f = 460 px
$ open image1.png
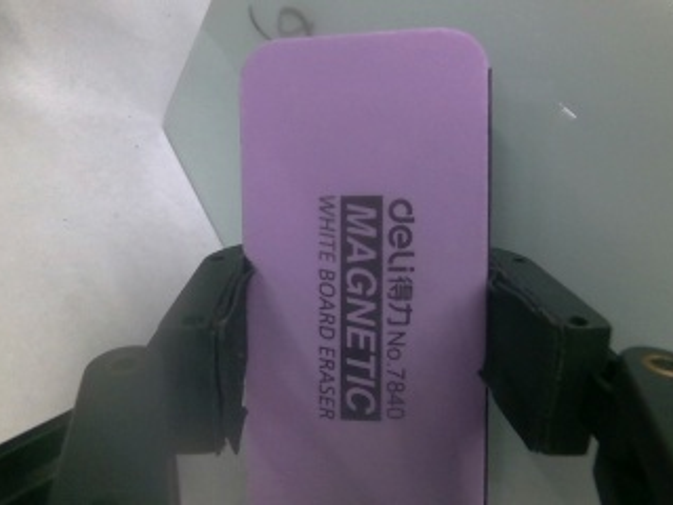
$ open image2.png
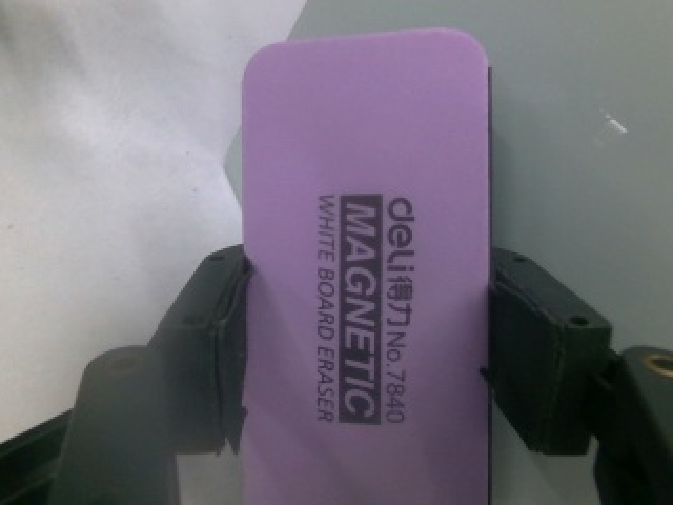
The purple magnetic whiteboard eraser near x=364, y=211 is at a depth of 8.1 cm.
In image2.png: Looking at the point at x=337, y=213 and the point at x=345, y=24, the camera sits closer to the point at x=337, y=213.
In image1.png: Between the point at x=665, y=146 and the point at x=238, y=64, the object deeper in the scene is the point at x=238, y=64.
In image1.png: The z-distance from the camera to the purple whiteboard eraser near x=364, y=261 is 8.1 cm.
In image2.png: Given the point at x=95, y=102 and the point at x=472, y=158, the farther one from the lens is the point at x=95, y=102.
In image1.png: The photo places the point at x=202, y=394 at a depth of 6.7 cm.
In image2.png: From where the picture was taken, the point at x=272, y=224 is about 8.4 cm away.
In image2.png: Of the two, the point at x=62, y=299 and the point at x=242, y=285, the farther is the point at x=62, y=299.
